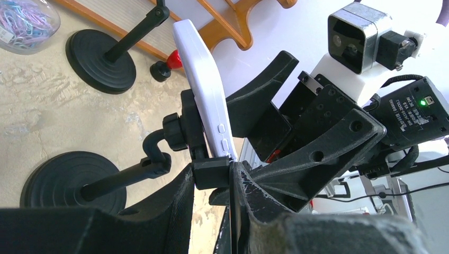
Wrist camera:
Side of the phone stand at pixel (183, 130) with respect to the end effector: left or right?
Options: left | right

left

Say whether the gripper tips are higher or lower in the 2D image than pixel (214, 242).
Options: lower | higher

higher

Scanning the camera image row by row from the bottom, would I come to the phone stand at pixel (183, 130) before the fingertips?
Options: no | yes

no

